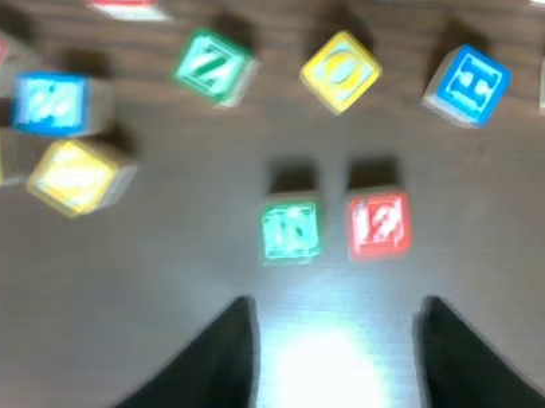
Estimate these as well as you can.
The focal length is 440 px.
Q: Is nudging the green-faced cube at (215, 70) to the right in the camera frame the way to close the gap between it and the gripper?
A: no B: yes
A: B
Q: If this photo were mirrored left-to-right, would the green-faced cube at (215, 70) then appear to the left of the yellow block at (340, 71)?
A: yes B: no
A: B
